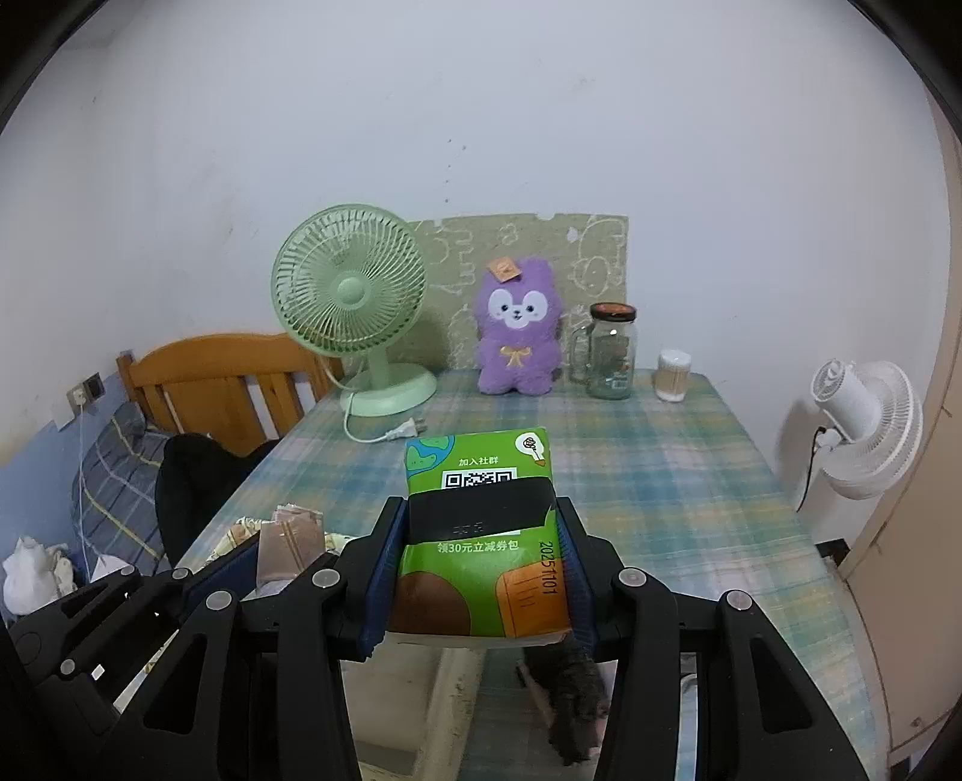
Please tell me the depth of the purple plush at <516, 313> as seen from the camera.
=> 556 mm.
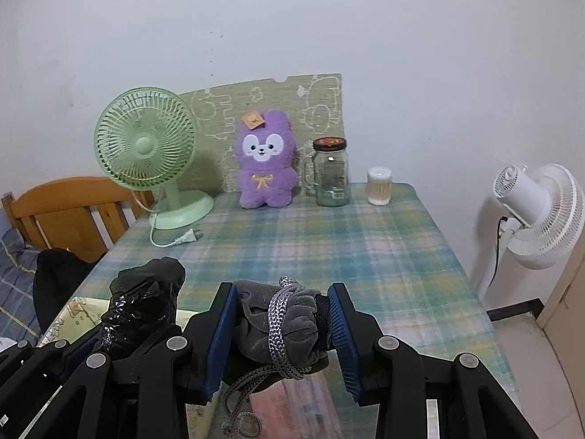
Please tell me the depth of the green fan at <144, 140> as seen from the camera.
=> 460 mm.
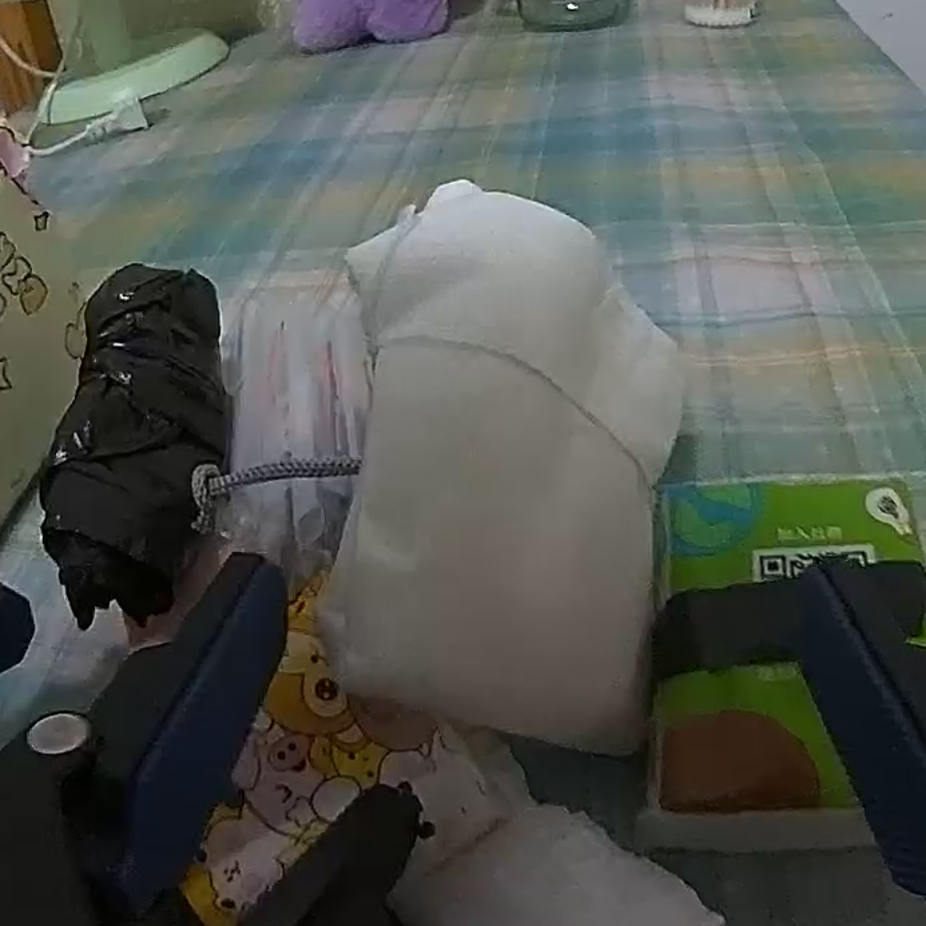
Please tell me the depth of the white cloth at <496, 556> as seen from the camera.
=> 118 mm.
